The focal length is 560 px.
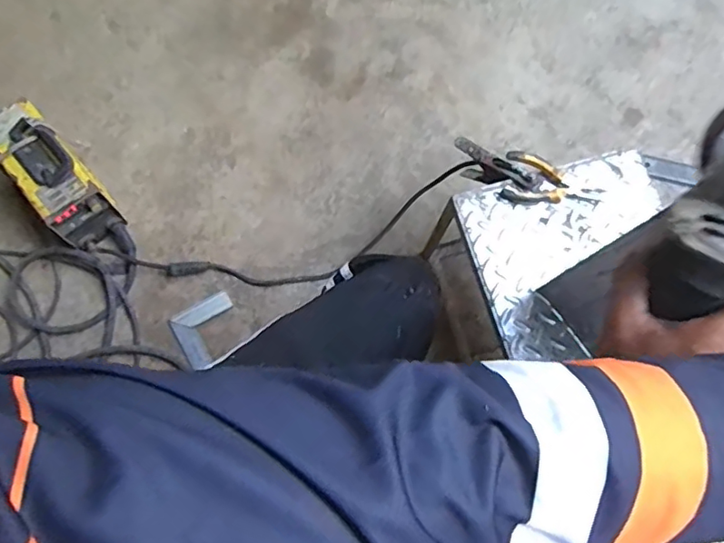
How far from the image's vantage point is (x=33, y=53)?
115.4 cm

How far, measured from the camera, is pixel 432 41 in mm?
1236

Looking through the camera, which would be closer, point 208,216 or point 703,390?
point 703,390

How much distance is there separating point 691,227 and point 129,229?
1003 mm

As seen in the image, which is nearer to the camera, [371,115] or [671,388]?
[671,388]

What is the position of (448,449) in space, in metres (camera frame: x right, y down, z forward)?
(0.030, 0.063, 0.199)

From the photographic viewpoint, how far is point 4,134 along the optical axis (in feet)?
3.012

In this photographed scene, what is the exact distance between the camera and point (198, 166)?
1.099 meters

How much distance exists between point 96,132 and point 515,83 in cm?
88.7

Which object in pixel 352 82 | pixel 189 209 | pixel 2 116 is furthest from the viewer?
pixel 352 82

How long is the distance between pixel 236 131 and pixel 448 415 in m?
1.083

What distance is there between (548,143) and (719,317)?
91.9 cm

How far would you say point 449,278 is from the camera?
1.116 metres

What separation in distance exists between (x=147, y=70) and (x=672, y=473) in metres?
1.205

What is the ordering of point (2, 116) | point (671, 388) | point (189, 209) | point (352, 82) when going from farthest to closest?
point (352, 82) > point (189, 209) > point (2, 116) > point (671, 388)

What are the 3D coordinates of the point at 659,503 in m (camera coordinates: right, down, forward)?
(0.113, 0.088, 0.215)

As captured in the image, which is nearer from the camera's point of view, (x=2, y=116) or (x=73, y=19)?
(x=2, y=116)

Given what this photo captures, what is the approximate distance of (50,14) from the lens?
1.160m

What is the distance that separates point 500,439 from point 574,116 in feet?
3.858

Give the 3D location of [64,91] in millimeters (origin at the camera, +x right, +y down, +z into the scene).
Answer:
(-624, -379, 1174)

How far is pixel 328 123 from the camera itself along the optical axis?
1.202 metres

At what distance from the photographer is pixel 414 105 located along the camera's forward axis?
3.934 ft

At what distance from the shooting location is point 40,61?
1.157 meters
